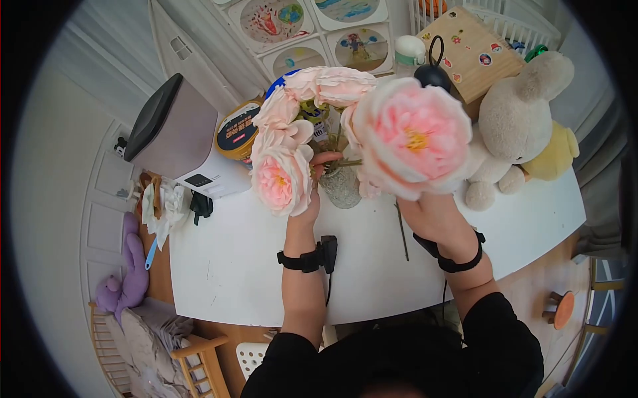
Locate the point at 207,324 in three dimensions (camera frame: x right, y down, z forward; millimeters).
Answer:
(-846, 901, 1110)

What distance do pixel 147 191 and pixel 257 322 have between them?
507mm

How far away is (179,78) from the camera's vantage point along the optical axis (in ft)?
0.888

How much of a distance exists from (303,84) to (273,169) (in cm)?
11.0

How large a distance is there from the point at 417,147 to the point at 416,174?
3.0 centimetres

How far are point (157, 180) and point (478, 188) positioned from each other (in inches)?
32.21

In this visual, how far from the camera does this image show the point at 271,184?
235 mm

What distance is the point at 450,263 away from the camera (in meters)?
0.228

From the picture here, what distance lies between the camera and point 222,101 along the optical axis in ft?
4.237

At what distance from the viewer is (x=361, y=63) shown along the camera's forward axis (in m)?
1.297

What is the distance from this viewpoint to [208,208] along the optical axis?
539mm

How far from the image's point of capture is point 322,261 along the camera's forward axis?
0.362 metres

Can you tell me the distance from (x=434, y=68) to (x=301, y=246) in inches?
15.31

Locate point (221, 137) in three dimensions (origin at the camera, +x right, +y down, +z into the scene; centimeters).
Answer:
(-21.2, -13.4, 37.1)

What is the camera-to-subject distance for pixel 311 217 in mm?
319

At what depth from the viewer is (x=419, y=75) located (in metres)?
0.292

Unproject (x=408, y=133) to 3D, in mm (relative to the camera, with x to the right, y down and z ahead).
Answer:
(55, -45, 119)
